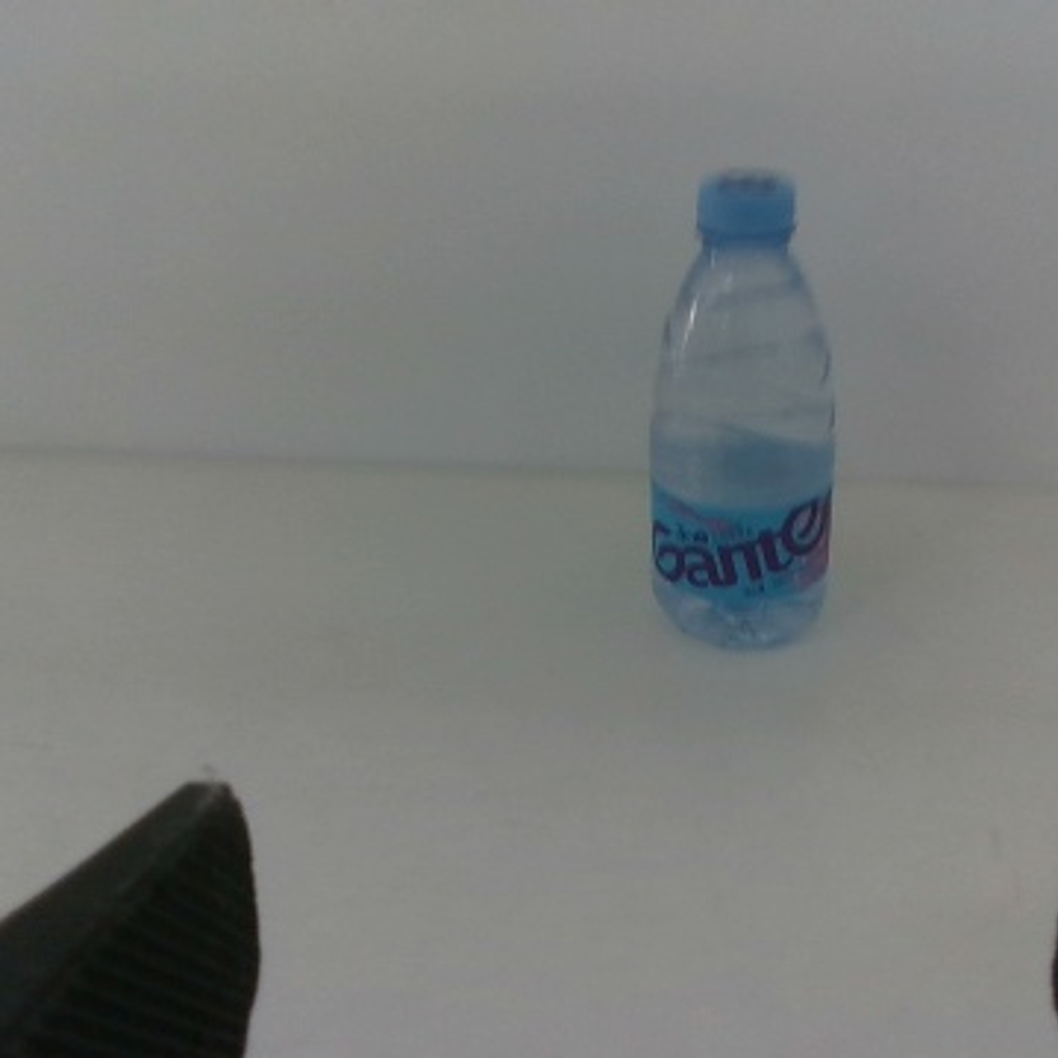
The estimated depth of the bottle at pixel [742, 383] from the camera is 43.0 centimeters.
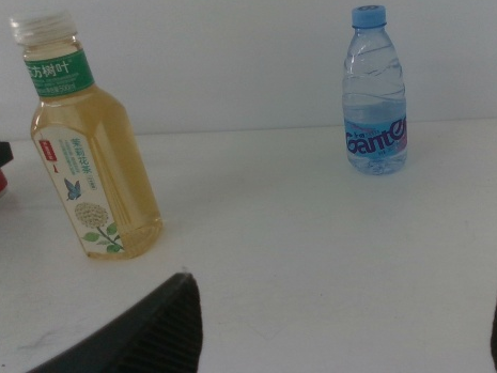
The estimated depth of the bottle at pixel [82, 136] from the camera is 36.1 centimeters.
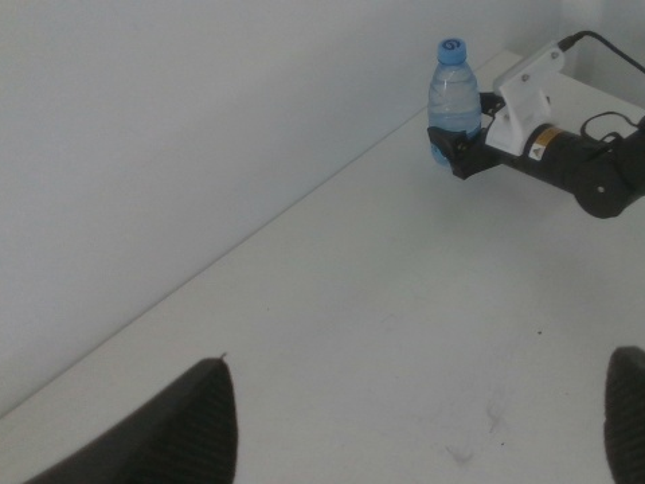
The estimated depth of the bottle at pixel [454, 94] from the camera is 68.1 centimeters.
